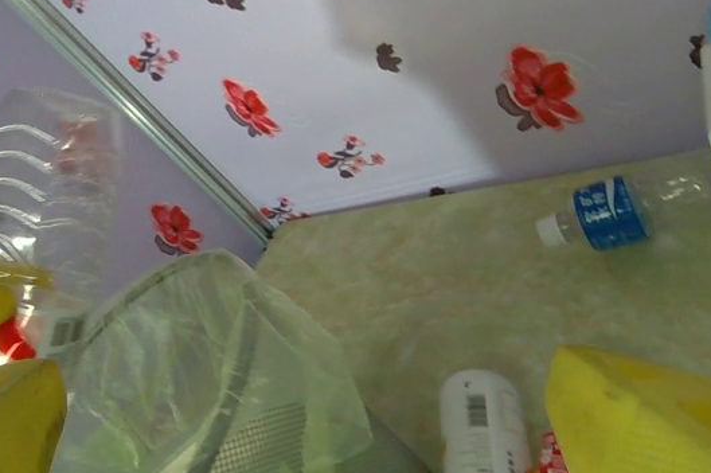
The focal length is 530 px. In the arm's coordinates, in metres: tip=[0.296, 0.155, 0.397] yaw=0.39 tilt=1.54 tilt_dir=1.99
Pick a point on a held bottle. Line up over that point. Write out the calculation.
Held bottle: pixel (42, 192)
Spot straight below the gripper: below the picture
Gap right in the picture: about -0.137 m
Gap up in the picture: about 0.164 m
Picture right, in the arm's axes = (cos(yaw), sin(yaw)) = (cos(0.39), sin(0.39)) = (0.925, 0.380)
Picture up, in the arm's axes = (-sin(yaw), cos(yaw)) = (-0.380, 0.925)
Move = gap right * picture right + gap up * picture up = -0.137 * (0.925, 0.380) + 0.164 * (-0.380, 0.925) = (-0.189, 0.100) m
Target = tip + move = (0.296, 0.155) + (-0.189, 0.100) = (0.107, 0.255) m
Distance to move = sqrt((-0.189)^2 + 0.100^2) = 0.214 m
Lined up before the move (within 0.02 m)? 0.214 >= 0.02, so no
